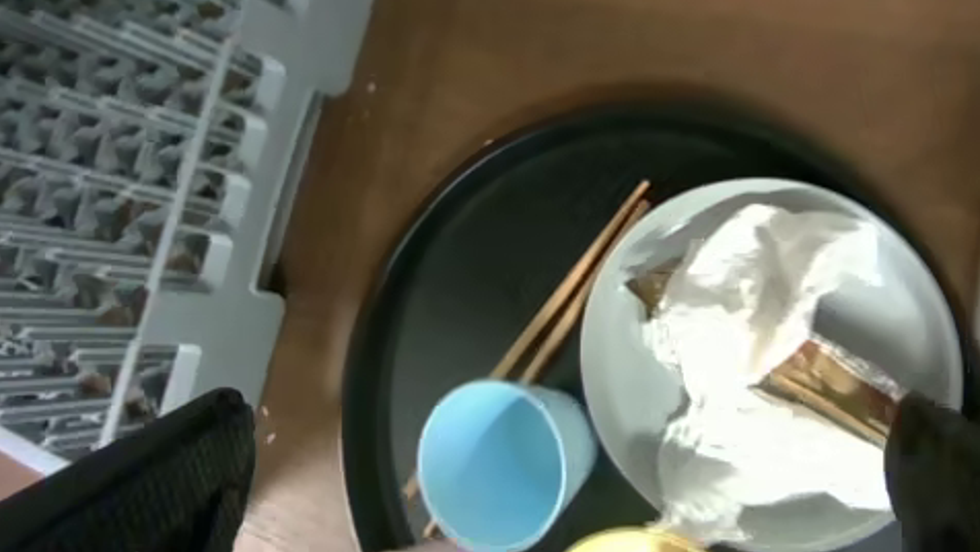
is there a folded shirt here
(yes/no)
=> no
